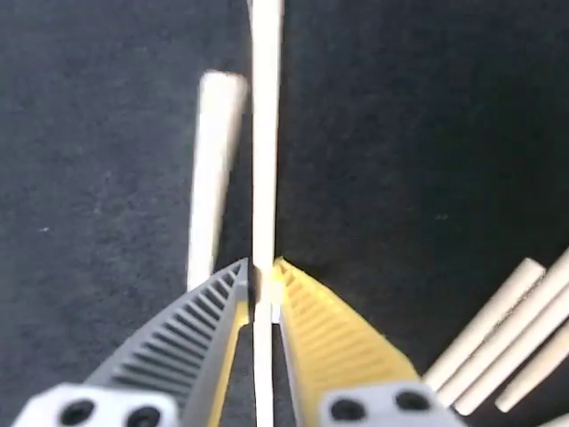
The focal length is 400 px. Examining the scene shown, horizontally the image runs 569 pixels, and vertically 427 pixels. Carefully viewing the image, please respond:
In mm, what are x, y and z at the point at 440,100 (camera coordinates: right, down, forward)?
(39, -26, 96)

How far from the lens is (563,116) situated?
9.7 cm

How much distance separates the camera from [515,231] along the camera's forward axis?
0.11 meters

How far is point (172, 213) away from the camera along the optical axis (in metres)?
0.11

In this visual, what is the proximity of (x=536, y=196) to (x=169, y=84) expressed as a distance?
0.10 meters

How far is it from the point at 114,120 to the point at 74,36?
20 mm

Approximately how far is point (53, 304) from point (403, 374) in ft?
0.33

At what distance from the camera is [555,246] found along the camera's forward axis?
11.2 centimetres

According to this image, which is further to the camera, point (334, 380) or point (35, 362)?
point (35, 362)

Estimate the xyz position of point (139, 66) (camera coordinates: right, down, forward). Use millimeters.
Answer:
(-31, -33, 94)

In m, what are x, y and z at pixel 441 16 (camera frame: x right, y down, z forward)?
(0.036, -0.042, 0.089)

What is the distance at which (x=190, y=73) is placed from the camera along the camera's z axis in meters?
0.09

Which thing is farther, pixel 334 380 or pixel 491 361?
pixel 491 361

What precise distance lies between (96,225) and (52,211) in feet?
0.04

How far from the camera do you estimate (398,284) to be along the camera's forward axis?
11.6cm

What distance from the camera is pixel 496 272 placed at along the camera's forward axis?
115 millimetres

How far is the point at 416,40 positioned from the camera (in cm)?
9.1

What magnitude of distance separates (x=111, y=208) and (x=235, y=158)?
36 mm

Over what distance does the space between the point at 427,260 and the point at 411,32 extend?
5.9cm

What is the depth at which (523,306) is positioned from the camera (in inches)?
4.71
